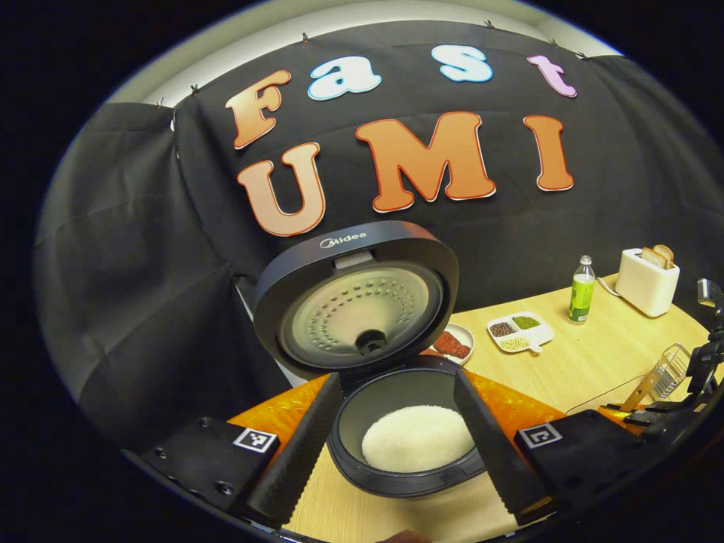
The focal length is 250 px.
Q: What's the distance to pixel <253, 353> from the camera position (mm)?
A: Maybe 906 mm.
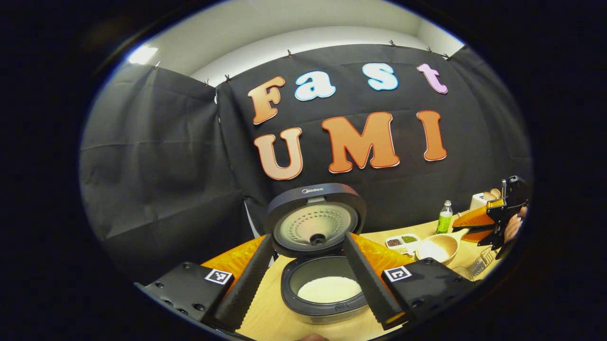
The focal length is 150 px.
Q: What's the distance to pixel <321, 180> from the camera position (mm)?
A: Maybe 765 mm.
